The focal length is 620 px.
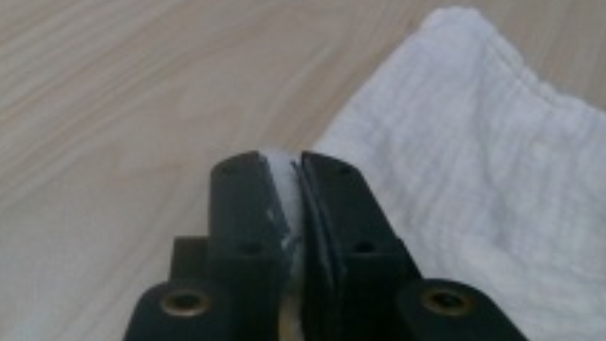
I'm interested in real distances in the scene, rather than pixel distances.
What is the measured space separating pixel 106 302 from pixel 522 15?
30.8 cm

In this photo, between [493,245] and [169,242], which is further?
[493,245]

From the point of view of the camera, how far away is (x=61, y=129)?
0.20m

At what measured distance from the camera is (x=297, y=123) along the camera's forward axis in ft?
0.83

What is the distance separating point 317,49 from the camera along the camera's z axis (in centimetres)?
28.7

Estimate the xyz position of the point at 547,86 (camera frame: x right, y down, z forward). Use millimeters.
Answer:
(118, -41, 318)

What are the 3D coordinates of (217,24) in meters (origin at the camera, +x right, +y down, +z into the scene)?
(-0.038, -0.065, 0.269)

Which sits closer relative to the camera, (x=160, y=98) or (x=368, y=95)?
(x=160, y=98)

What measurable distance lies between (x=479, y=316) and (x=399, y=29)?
26.8 centimetres

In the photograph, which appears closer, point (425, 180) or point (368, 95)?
point (425, 180)

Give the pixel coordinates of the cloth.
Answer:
[502,177]

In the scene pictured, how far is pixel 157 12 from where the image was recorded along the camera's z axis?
0.847 ft

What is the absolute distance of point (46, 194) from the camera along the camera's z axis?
0.19 metres

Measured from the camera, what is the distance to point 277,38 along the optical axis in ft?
0.92

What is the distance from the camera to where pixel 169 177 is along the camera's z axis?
0.692ft

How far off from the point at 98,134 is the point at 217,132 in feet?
0.15

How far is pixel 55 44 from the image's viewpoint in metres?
0.23
